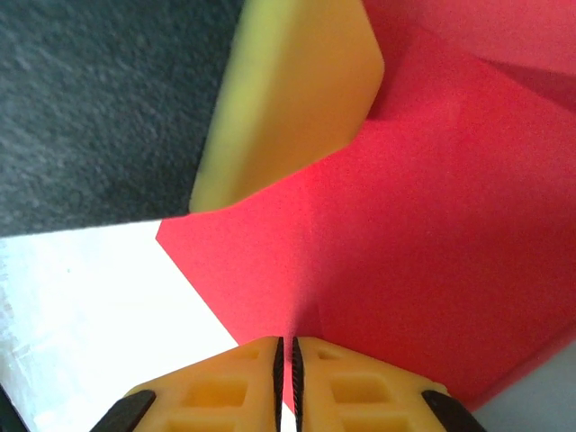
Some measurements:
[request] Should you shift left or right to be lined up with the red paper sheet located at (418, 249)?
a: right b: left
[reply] a
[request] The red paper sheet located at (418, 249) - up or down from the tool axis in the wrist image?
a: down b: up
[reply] b
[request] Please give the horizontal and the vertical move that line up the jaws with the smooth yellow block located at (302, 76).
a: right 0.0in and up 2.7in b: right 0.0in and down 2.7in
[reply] a
